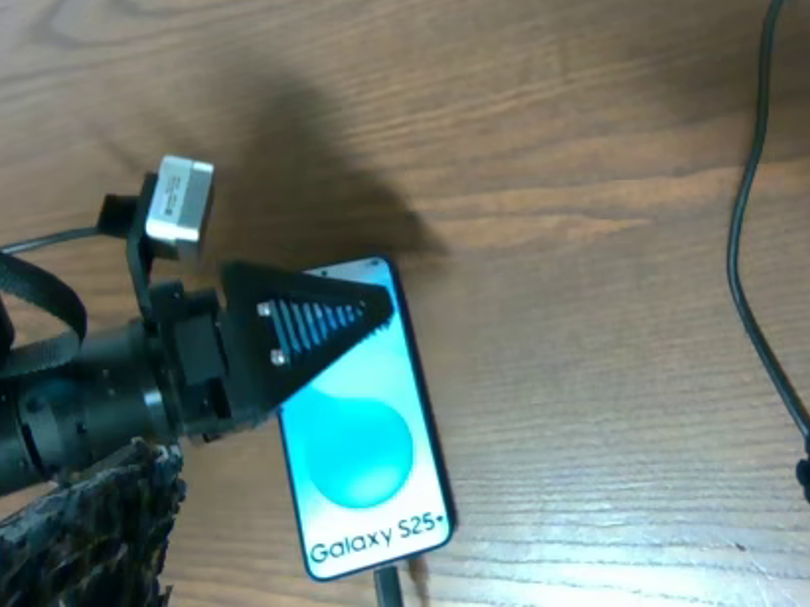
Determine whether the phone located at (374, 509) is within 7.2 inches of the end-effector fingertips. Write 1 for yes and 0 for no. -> 0
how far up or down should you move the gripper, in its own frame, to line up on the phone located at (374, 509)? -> 7.7 inches down
